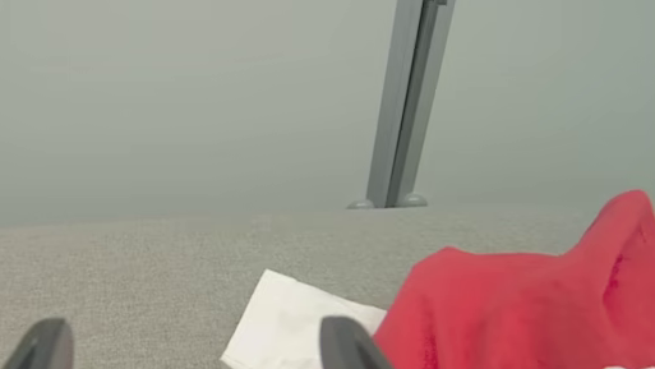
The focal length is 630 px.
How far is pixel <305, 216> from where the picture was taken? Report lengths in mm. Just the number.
491

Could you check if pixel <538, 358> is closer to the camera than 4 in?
No.

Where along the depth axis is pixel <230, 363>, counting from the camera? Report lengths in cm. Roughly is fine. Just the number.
27

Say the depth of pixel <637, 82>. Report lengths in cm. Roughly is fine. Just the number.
87

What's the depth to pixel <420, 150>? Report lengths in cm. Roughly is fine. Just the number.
84

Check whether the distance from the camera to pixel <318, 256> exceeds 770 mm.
No.

